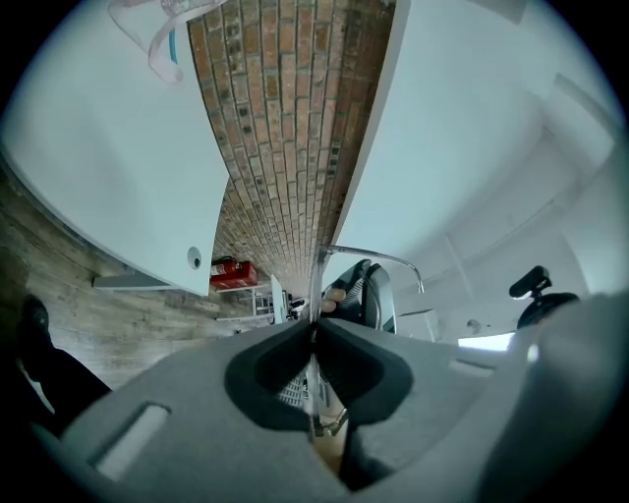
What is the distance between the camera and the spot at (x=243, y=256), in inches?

58.6

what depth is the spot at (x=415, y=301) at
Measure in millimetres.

2555

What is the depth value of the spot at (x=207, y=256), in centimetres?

43.9

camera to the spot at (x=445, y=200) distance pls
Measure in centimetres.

96.1

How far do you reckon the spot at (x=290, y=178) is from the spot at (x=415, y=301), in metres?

3.158

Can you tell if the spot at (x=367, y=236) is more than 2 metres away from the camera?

No.

